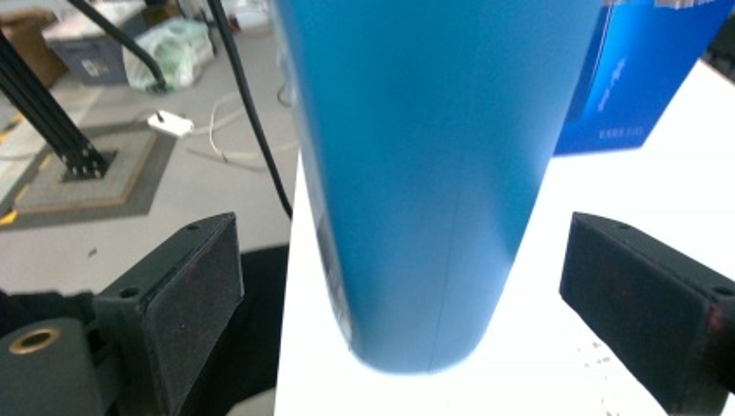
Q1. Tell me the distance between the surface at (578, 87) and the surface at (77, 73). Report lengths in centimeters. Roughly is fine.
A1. 261 cm

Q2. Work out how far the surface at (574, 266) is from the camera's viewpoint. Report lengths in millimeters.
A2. 96 mm

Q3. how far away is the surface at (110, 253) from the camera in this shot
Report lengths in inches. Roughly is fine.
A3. 49 in

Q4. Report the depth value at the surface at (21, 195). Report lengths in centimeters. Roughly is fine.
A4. 149 cm

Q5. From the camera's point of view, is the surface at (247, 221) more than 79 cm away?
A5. yes

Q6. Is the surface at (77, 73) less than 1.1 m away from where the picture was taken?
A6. no

